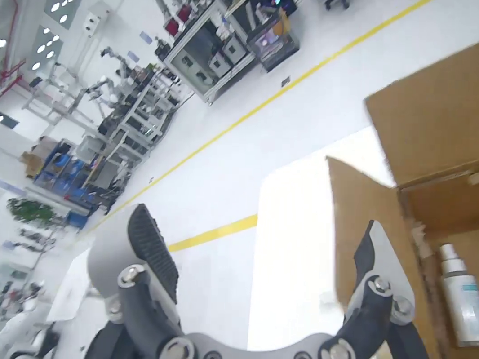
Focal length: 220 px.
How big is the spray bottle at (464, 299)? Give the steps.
Physical size ≈ 14.2 cm
Opposite edges: (450, 243), (476, 346)
Size in the image = √((476 - 450)² + (346 - 243)²) = 106 px
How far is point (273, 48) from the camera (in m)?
2.436
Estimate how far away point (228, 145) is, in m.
2.377
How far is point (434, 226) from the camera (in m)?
0.327
